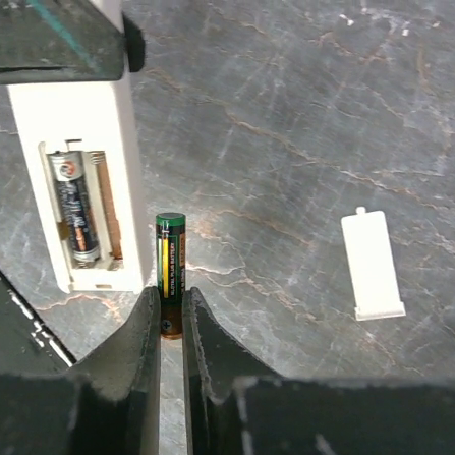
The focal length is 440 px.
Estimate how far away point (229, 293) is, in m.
0.28
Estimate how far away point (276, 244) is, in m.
0.28
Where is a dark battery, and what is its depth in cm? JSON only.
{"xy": [67, 162], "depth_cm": 14.7}
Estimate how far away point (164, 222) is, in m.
0.14
